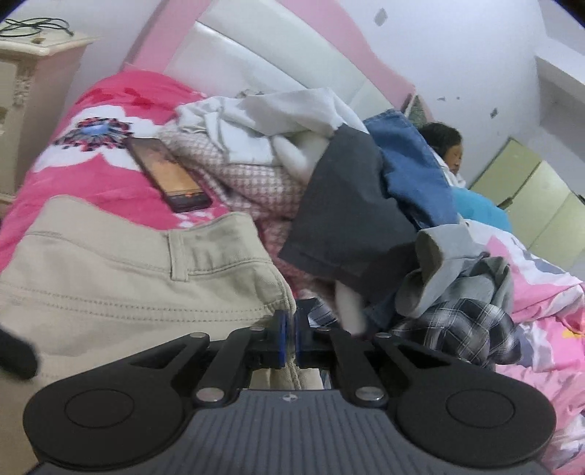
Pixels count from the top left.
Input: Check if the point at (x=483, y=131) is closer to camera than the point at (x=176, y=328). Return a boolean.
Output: False
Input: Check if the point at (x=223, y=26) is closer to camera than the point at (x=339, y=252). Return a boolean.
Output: False
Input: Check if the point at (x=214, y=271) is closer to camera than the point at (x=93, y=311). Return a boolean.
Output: False
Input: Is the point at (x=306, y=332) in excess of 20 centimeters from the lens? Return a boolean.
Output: False
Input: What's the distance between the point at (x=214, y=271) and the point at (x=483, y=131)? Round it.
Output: A straight line from the point at (x=214, y=271) to the point at (x=483, y=131) would be 212 centimeters long.
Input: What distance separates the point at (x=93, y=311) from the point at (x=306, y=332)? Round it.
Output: The point at (x=93, y=311) and the point at (x=306, y=332) are 11 centimeters apart.
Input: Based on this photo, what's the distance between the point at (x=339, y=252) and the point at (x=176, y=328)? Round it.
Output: Taking depth into account, the point at (x=339, y=252) and the point at (x=176, y=328) are 22 centimeters apart.
